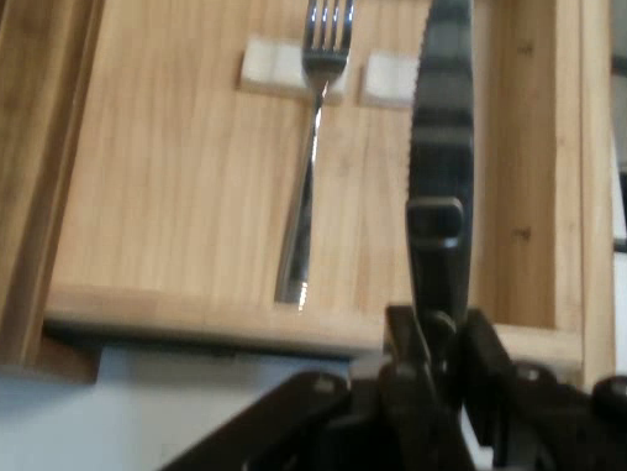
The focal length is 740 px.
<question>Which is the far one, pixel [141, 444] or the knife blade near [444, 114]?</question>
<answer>pixel [141, 444]</answer>
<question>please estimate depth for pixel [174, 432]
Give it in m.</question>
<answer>about 0.488 meters</answer>
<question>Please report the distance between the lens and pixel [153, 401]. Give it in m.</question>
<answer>about 0.494 meters</answer>
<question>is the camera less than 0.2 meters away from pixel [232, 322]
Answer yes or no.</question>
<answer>no</answer>
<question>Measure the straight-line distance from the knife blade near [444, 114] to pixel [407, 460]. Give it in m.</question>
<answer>about 0.088 meters</answer>
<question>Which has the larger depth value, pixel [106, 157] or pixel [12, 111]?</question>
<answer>pixel [106, 157]</answer>
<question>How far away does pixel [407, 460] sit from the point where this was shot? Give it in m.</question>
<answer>about 0.107 meters</answer>
